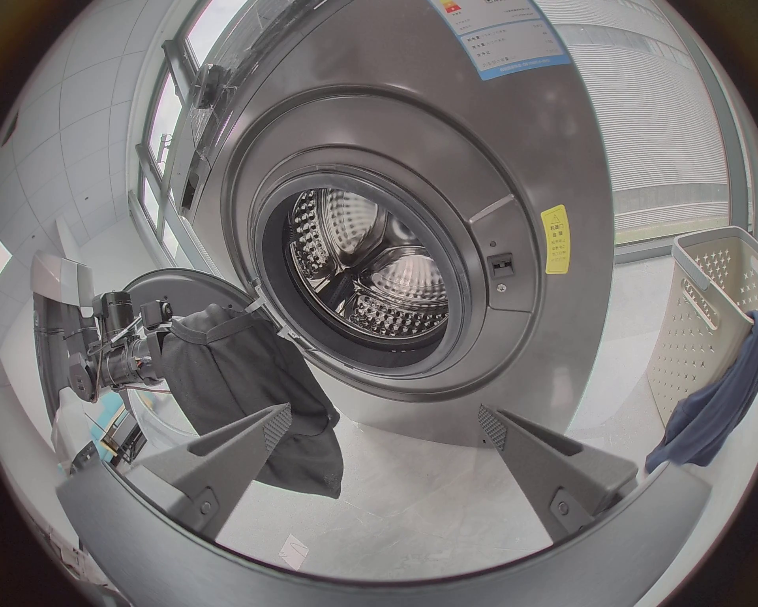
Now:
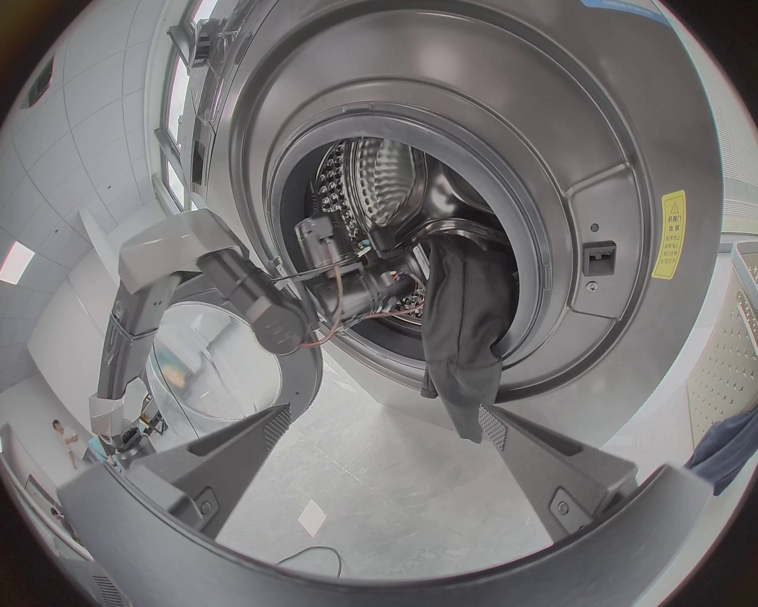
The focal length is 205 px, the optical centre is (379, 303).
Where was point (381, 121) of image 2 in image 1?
[342, 178]
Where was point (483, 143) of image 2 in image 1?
[408, 194]
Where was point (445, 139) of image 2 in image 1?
[384, 192]
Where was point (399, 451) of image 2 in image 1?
[373, 464]
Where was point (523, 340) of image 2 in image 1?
[458, 338]
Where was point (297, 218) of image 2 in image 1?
[277, 245]
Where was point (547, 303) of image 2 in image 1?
[470, 305]
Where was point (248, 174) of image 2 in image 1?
[236, 206]
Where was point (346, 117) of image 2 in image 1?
[318, 174]
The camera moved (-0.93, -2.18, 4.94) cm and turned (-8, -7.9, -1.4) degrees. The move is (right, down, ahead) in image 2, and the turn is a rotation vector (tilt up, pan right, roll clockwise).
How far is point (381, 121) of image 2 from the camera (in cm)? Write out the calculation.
In image 1: (342, 178)
Lens distortion: too large to triangulate
Depth by eye ≈ 9.9 cm
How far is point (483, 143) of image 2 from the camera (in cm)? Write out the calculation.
In image 1: (408, 194)
Lens distortion: too large to triangulate
Depth by eye ≈ 8.3 cm
